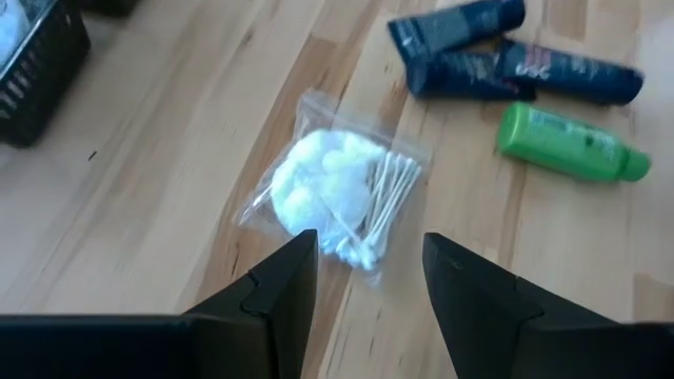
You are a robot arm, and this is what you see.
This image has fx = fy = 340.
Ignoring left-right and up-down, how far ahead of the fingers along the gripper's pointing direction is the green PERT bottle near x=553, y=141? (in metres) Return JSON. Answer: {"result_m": 0.13}
